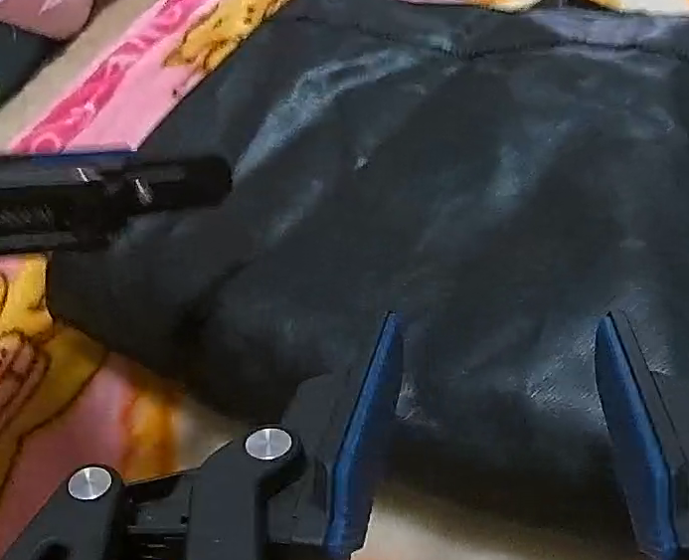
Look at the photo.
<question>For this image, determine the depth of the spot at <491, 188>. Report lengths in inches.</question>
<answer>8.6</answer>
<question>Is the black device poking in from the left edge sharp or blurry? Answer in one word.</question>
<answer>Blurry</answer>
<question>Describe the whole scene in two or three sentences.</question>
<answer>A dark, slightly shiny piece of material lies on top of a colourful printed cloth with pink and yellow cartoon designs. A black gripper with two blue-faced fingers reaches in from the bottom. Another black device pokes in from the left.</answer>
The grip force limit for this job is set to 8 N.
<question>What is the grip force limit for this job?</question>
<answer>The grip force limit is 8 N.</answer>
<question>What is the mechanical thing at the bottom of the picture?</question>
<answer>It is a black robot gripper with two blue-faced fingers.</answer>
